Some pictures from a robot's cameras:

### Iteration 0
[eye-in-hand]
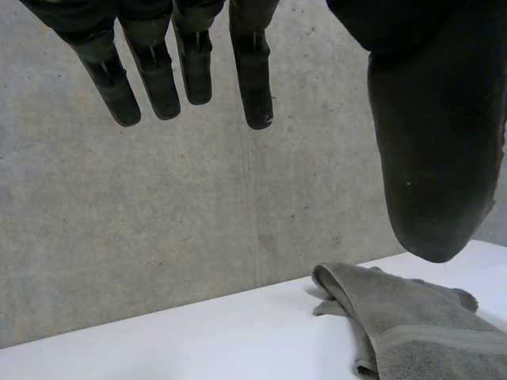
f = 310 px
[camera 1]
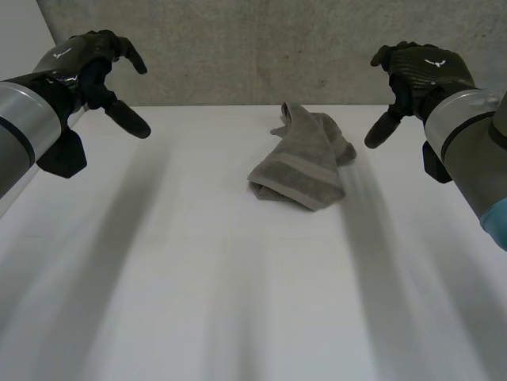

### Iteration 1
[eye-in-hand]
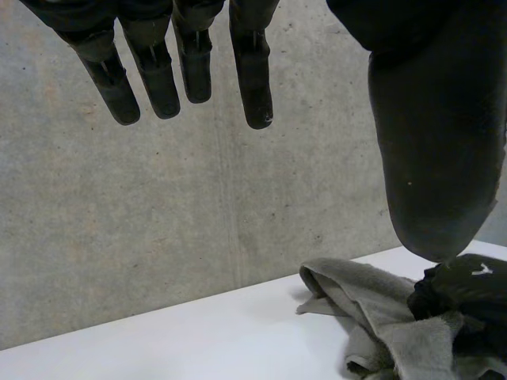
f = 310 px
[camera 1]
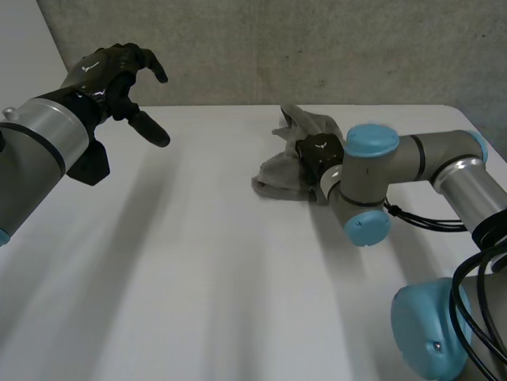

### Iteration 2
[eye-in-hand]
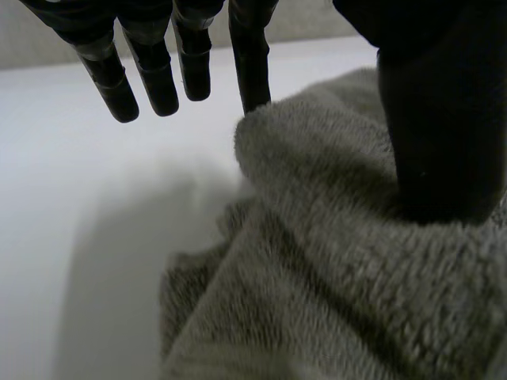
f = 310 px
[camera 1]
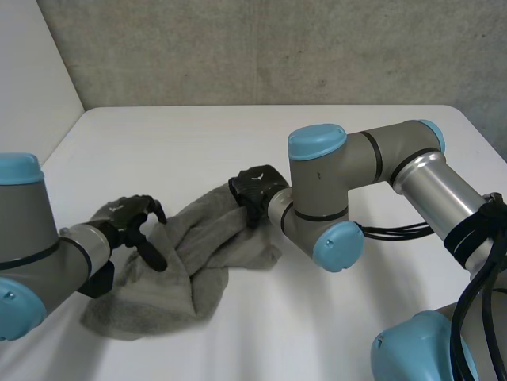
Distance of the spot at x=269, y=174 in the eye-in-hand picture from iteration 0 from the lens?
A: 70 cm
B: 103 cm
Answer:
A
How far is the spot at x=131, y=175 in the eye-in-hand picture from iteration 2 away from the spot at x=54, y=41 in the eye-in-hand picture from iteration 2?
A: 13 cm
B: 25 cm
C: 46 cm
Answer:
C
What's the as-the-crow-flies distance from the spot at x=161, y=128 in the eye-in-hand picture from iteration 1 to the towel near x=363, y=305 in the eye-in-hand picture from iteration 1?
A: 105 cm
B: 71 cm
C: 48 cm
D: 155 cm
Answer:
C
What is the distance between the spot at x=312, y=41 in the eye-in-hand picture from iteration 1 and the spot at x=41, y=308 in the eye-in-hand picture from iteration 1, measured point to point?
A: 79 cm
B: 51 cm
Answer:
A
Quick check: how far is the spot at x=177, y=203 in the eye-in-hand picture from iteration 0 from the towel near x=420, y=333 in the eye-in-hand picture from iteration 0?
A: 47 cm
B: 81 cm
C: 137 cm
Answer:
A
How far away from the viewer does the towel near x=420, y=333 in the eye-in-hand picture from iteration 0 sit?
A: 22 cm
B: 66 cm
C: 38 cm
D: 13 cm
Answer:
C
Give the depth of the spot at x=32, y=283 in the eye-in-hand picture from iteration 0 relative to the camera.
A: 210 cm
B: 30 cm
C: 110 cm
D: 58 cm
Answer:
D
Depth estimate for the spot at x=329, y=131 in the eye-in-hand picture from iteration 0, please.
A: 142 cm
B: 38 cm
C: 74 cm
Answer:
C
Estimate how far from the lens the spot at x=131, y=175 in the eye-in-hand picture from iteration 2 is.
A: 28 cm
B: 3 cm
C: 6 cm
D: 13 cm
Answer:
A
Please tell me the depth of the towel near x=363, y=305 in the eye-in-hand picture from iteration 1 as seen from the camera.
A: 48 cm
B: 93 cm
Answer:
A
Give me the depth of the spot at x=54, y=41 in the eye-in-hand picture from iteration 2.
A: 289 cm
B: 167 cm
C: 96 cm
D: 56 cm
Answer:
D
